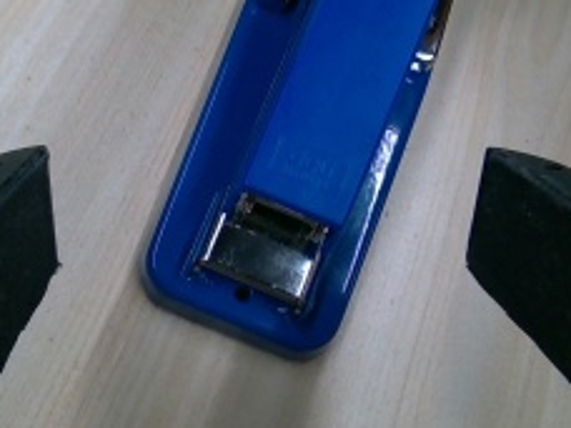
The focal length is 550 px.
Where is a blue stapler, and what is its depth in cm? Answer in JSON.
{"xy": [289, 166], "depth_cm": 10.9}
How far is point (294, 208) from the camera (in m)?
0.108
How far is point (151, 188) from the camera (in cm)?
14.2
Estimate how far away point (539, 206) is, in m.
0.079
